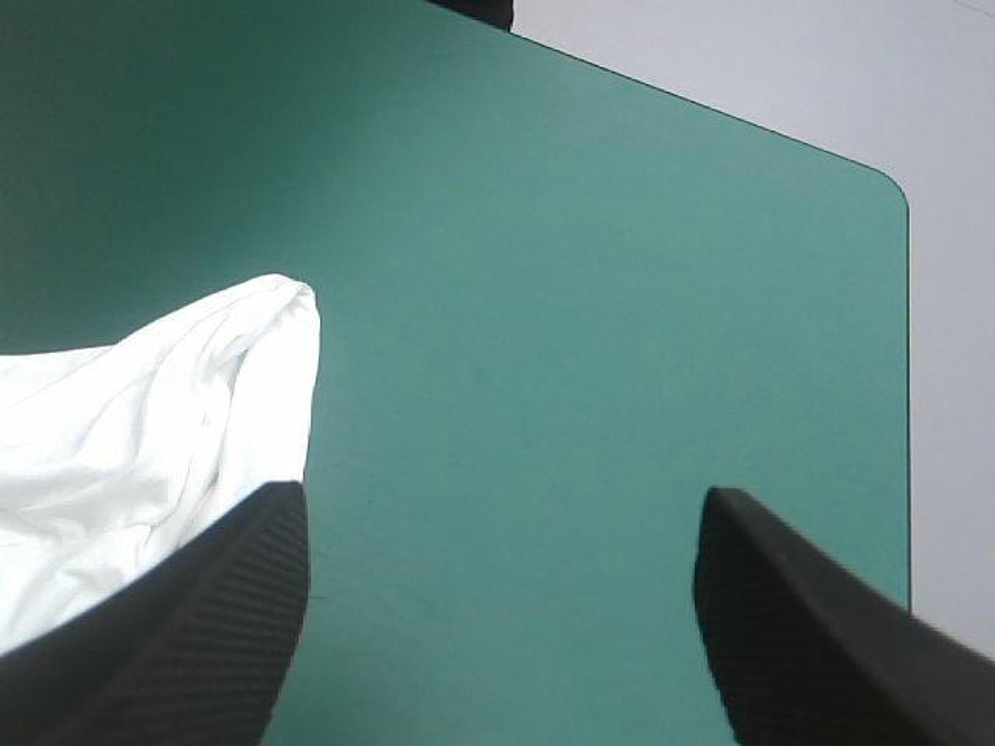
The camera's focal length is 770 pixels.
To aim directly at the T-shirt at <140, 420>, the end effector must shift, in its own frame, down.
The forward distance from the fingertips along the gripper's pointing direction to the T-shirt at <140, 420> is 10.3in.
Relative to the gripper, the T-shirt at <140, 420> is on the left.
